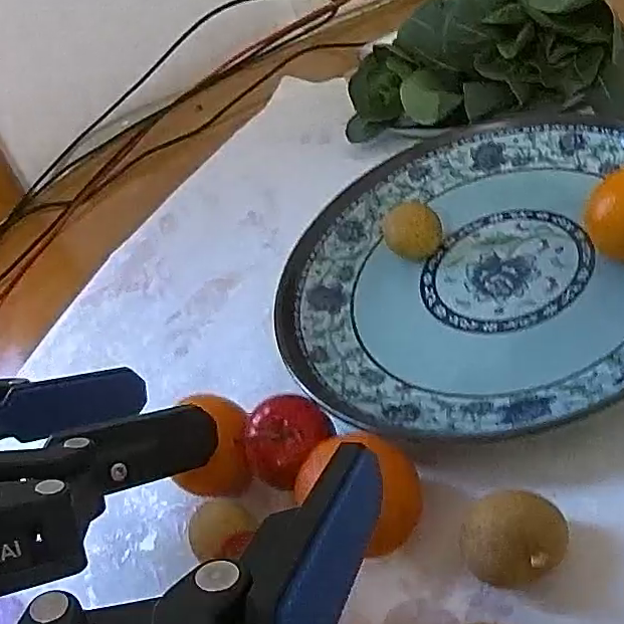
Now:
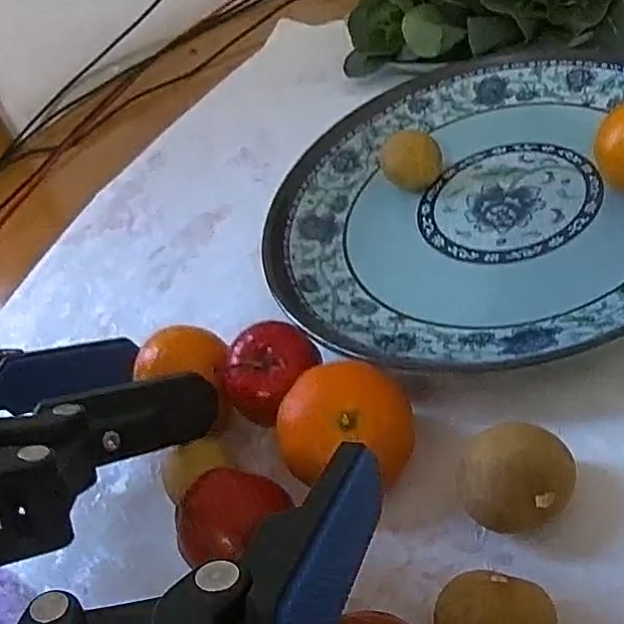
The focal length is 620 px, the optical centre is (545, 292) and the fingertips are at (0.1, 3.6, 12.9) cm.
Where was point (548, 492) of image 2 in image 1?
[542, 553]
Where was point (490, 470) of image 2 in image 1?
[489, 534]
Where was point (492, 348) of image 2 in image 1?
[491, 417]
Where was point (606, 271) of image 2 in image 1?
[597, 339]
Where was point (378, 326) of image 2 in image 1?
[385, 396]
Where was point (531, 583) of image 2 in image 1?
out of view
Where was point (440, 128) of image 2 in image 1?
[440, 195]
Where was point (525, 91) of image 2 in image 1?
[520, 157]
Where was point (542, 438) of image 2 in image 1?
[536, 503]
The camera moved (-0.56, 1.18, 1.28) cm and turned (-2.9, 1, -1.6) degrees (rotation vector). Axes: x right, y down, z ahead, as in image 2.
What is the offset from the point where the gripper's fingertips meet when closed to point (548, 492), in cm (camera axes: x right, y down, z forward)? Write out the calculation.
Same point in image 1: (542, 553)
Lens distortion: too large to triangulate
Depth by eye ≈ 13.1 cm
Right of the camera ≈ 0.1 cm
Down from the camera ≈ 4.4 cm
Offset = (right, down, depth) - fingertips = (0.1, 4.4, 13.1) - (0.1, 3.6, 12.9) = (0.0, 0.8, 0.2) cm
Between the fingers? yes
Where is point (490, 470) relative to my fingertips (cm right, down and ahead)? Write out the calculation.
Same point in image 1: (489, 534)
Lens distortion: too large to triangulate
Depth by eye ≈ 13.1 cm
Right of the camera = (x - centre x) · depth / focal length = (490 - 545) · 13.1 / 620 = -1.2 cm
Down from the camera = (y - centre y) · depth / focal length = (470 - 292) · 13.1 / 620 = 3.8 cm
Offset = (right, down, depth) - fingertips = (-1.2, 3.8, 13.1) - (0.1, 3.6, 12.9) = (-1.3, 0.2, 0.2) cm
Between the fingers? yes
